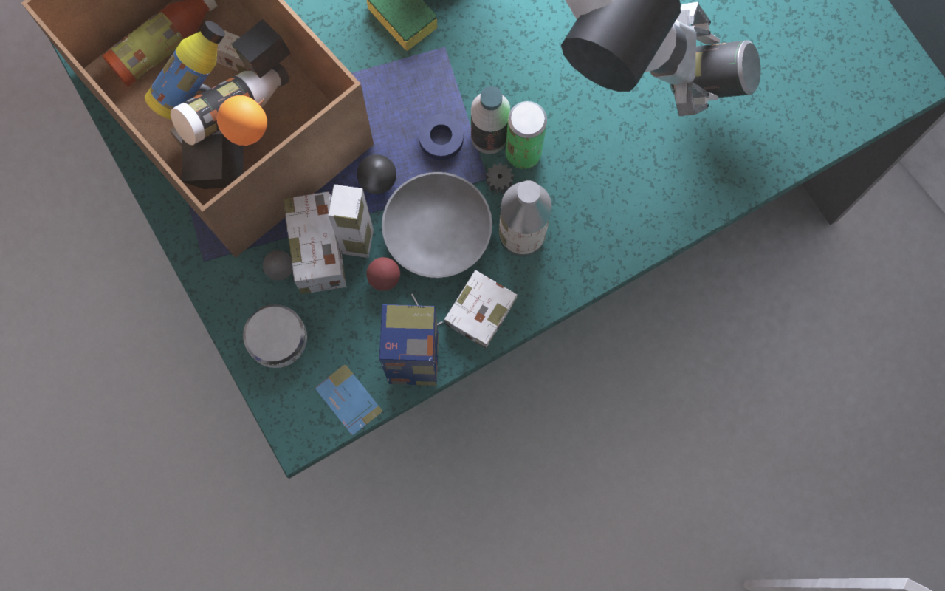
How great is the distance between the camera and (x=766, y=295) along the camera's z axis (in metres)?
2.385

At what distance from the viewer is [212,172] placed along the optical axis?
161.1cm

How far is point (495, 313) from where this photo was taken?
167.6 centimetres

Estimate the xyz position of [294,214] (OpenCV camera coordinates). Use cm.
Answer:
(-24.6, -11.2, 166.0)

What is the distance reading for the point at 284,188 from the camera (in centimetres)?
164.6

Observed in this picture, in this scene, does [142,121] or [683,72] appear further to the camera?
[142,121]

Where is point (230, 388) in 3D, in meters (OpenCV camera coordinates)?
(-0.470, 0.180, 2.338)

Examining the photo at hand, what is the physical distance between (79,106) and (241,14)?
0.812 metres

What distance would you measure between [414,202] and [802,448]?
3.346 feet

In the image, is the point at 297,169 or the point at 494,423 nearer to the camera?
the point at 297,169

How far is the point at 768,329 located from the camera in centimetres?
236.9

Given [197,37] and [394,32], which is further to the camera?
[394,32]

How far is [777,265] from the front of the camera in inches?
94.46

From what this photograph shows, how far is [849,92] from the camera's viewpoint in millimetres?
1785

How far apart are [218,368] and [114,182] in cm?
44.5

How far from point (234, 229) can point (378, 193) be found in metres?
0.216

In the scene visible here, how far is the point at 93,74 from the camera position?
1.782 metres
